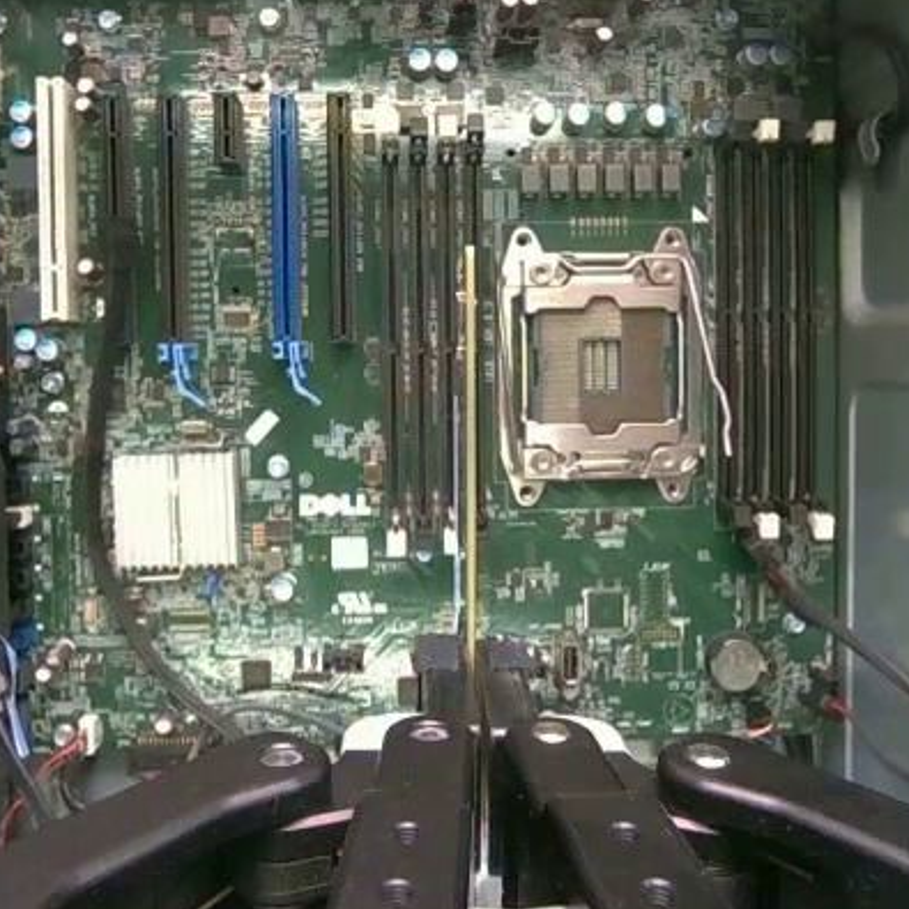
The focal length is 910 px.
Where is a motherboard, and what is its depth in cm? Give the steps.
Pixel: (610, 146)
Opposite edges: (13, 351), (835, 338)
Size in the image = √((835 - 13)² + (351 - 338)²) = 822 px
True size ≈ 30.6 cm
Depth = focal length × true size / size in the image = 910 × 30.6 / 822 = 33.9 cm
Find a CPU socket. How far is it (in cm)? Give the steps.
Pixel: (599, 383)
Opposite edges: (602, 254), (602, 479)
Size in the image = 479 - 254 = 225 px
True size ≈ 8.4 cm
Depth = focal length × true size / size in the image = 910 × 8.4 / 225 = 34.0 cm
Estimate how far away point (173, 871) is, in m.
0.087
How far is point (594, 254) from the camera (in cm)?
33.7
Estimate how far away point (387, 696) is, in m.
0.341
